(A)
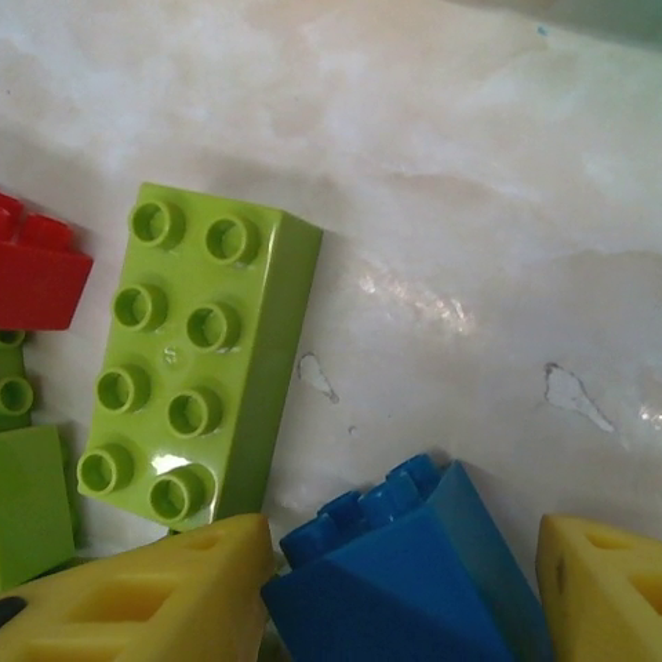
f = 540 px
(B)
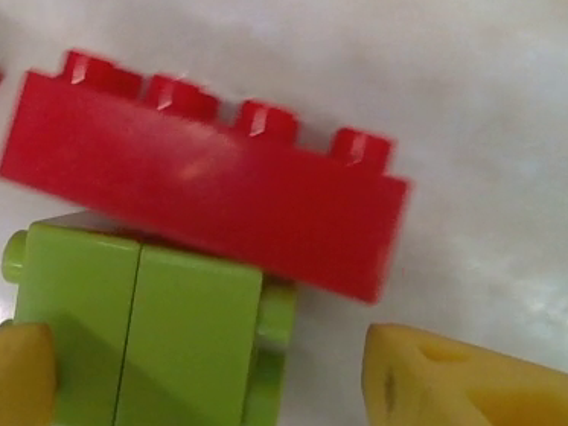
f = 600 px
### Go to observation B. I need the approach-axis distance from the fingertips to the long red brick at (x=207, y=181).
1.1cm

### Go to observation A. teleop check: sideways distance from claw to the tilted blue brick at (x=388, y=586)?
Left: 0.3cm

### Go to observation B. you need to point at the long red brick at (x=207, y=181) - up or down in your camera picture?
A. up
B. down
A.

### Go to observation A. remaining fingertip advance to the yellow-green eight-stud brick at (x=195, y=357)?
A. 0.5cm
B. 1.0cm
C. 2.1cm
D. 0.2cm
C.

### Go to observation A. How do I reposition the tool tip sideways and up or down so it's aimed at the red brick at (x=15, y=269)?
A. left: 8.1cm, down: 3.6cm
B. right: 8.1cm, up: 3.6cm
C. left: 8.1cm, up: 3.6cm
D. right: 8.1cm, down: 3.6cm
C.

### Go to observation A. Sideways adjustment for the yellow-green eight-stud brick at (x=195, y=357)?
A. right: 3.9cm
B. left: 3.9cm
B.

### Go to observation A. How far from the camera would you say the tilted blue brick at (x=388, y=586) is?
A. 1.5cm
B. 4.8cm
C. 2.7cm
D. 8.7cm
D.

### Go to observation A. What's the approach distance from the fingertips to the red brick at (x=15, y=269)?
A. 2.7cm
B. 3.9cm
B.

